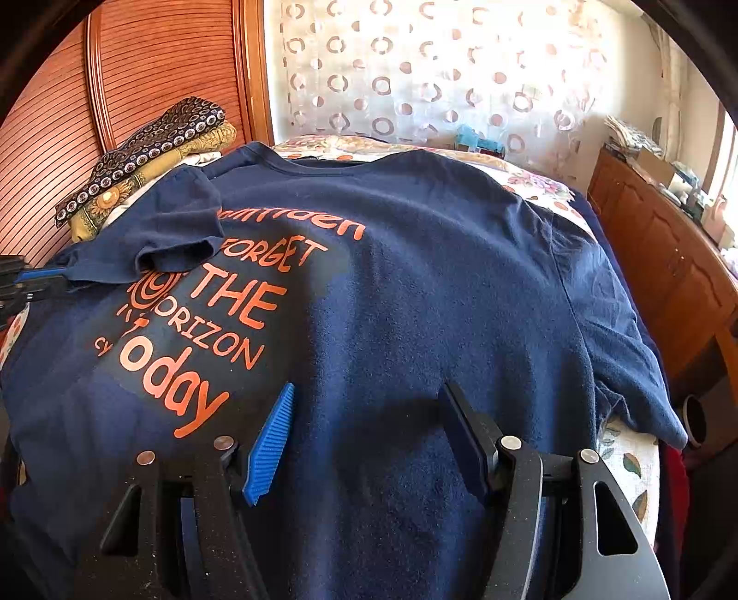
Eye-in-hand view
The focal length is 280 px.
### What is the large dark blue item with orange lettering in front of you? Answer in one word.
T-shirt

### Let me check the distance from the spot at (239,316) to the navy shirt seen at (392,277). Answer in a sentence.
Measured point to point, the spot at (239,316) and the navy shirt seen at (392,277) are 11.1 cm apart.

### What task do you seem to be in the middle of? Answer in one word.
Folding

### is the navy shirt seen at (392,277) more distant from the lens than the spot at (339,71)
nope

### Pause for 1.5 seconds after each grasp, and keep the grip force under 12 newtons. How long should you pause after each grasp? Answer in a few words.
1.5 seconds

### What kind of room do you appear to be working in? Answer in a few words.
A bedroom

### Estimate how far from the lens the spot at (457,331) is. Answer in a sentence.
From where the picture was taken, the spot at (457,331) is about 17.6 cm away.

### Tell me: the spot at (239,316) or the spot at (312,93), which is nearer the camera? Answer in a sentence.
Checking the spot at (239,316) against the spot at (312,93), the one with less depth is the spot at (239,316).

